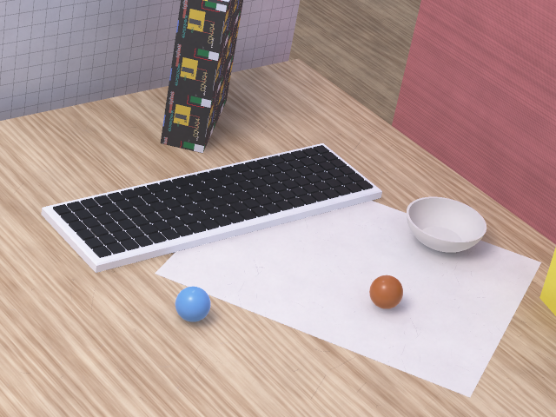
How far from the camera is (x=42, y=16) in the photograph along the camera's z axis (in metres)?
1.99

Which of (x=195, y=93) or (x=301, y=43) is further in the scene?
(x=301, y=43)

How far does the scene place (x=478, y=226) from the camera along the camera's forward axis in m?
1.92

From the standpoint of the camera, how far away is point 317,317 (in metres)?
1.74

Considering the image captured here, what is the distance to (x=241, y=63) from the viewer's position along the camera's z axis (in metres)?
2.27

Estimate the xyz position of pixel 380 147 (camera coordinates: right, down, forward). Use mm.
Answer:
(143, -86, 2101)

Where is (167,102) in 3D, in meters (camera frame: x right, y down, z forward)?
(-0.145, -0.140, 1.976)

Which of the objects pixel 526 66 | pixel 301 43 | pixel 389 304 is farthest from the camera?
pixel 301 43

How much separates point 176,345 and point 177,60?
1.475ft

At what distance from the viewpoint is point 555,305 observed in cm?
181.7

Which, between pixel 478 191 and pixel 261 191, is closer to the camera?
pixel 261 191

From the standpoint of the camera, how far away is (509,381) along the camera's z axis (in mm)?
1694

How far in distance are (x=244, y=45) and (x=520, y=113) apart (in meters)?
0.44

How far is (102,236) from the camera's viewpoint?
1.77 meters

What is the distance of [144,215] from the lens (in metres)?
1.83

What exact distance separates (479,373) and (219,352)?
29.7cm

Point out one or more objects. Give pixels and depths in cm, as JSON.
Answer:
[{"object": "bowl", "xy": [445, 224], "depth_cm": 194.2}, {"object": "keyboard", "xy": [208, 206], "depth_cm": 186.7}]

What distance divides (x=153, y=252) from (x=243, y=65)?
57.7 centimetres
